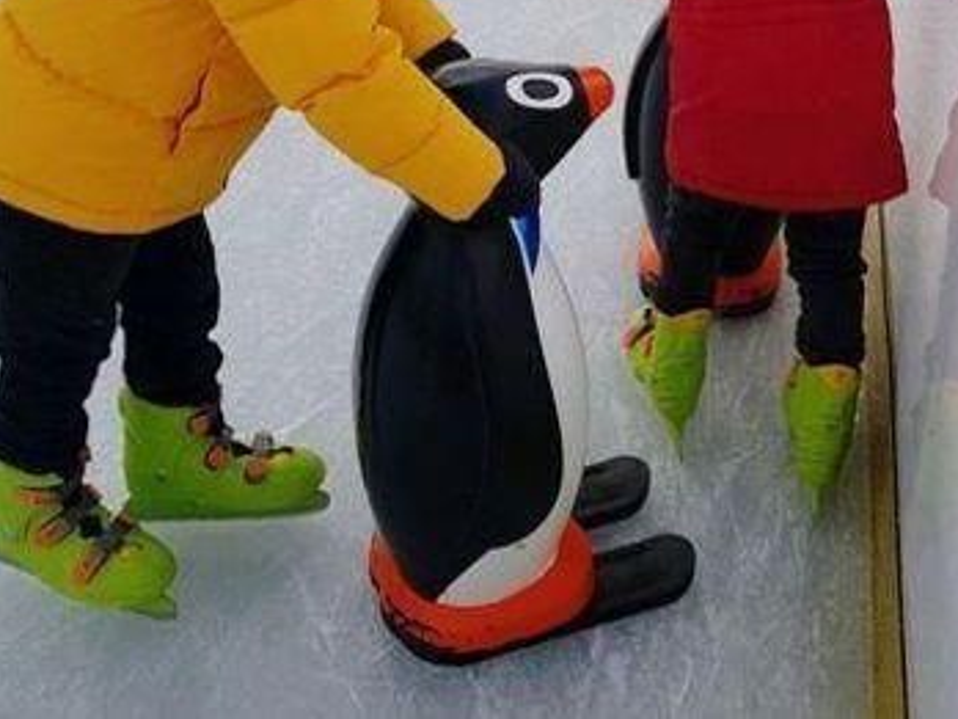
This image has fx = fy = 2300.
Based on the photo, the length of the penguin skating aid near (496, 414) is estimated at 2.0 feet.
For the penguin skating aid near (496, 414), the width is 0.9 feet.
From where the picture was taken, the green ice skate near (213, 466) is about 8.4 feet away.
